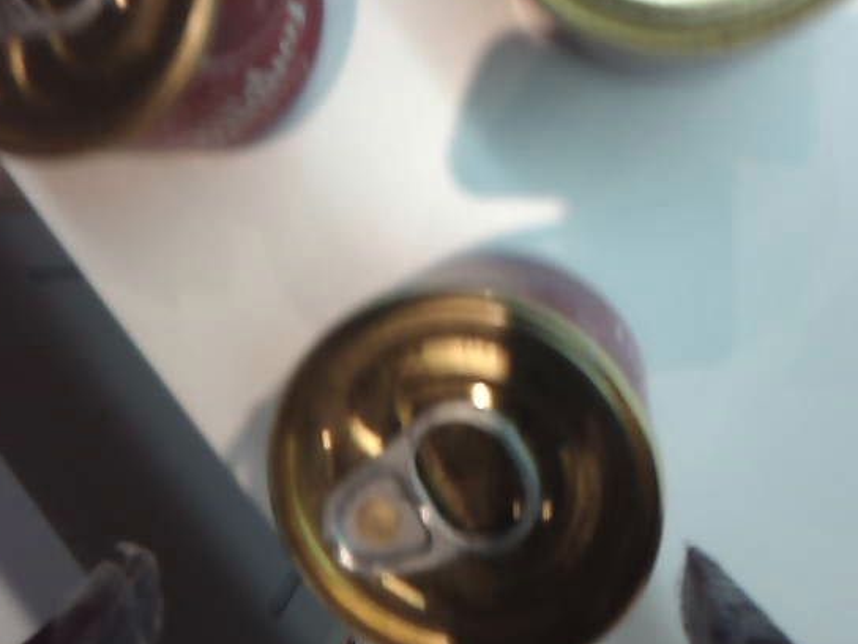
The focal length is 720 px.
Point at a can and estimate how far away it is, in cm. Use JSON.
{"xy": [467, 488], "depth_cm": 9.7}
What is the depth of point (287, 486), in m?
0.10
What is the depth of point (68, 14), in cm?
9.5
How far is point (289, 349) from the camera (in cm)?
13.8
